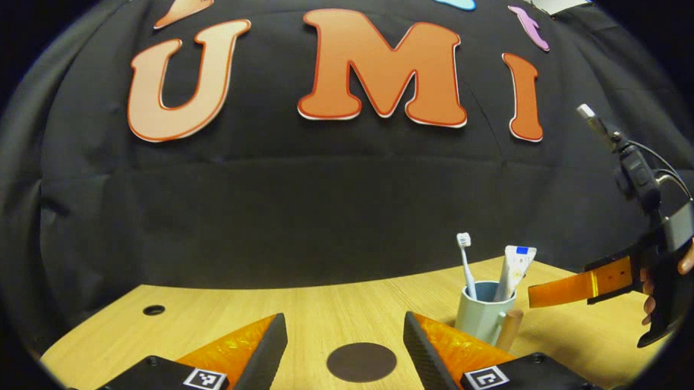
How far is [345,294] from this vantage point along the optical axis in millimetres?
513

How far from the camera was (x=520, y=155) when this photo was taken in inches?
21.92

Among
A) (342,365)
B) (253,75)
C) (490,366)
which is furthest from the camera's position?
(253,75)

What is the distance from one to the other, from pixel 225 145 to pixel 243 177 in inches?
3.27

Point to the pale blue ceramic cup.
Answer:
[481,313]

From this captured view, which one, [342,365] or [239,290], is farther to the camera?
[239,290]

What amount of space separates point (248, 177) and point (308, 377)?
41.1 cm

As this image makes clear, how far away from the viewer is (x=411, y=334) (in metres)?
0.11

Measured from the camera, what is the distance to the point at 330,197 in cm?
49.0

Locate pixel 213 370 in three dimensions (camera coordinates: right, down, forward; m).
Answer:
(-0.053, 0.077, 0.060)

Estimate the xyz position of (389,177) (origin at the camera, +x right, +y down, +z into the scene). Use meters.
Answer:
(0.090, -0.043, 0.505)

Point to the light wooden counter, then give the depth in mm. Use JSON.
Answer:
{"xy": [237, 308], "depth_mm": 430}

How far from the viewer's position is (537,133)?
51.8 cm

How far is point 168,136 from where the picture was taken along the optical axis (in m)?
0.39

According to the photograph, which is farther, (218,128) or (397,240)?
(397,240)

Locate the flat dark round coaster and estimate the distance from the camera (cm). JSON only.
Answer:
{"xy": [361, 361], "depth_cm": 28.1}

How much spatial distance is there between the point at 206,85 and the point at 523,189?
33.53 inches

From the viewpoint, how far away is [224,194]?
0.44m

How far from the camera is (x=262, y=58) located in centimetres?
39.6

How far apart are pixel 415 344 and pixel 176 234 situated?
53.5 cm
